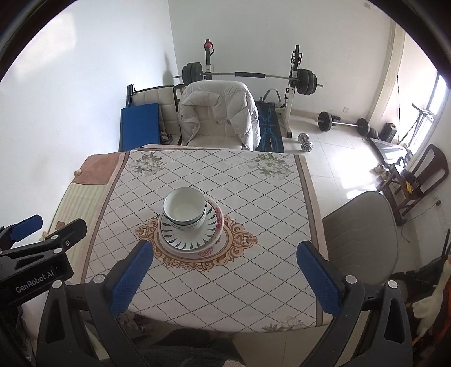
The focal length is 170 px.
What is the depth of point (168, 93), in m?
1.103
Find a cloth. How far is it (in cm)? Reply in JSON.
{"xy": [230, 101], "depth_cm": 106.0}
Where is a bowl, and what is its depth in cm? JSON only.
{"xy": [183, 207], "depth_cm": 47.1}
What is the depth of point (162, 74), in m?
1.559
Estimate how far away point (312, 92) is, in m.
1.526
